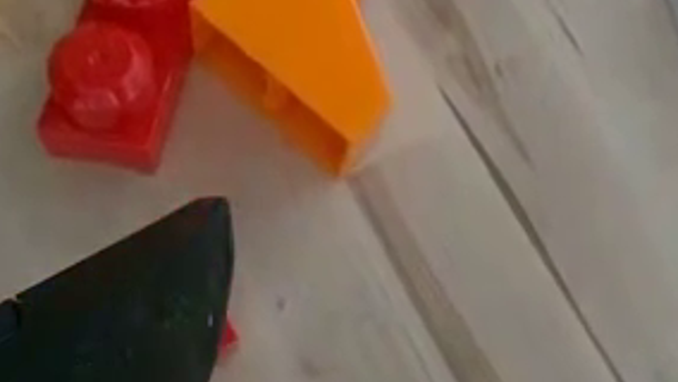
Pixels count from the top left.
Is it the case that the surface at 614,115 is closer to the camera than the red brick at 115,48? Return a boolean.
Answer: False
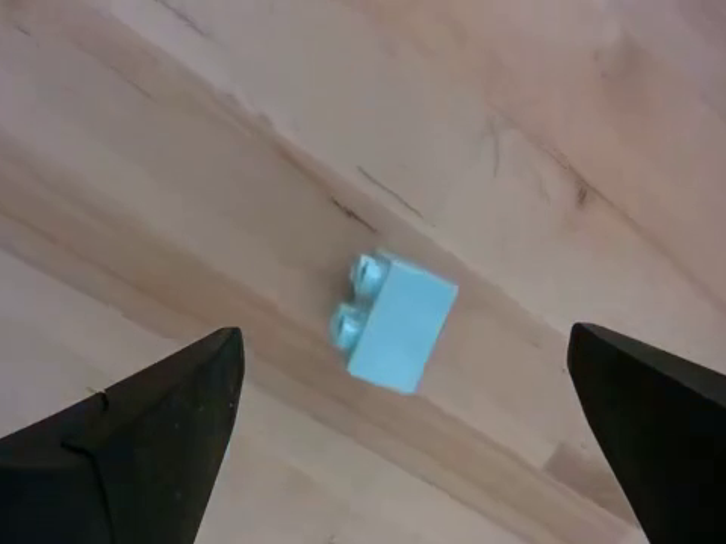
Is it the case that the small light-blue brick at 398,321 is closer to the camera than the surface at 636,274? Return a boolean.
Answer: True
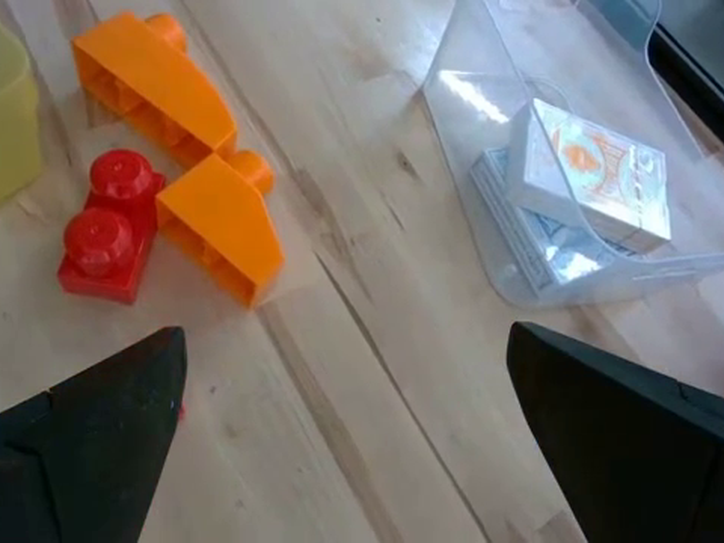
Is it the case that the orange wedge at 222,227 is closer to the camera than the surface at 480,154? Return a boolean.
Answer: True
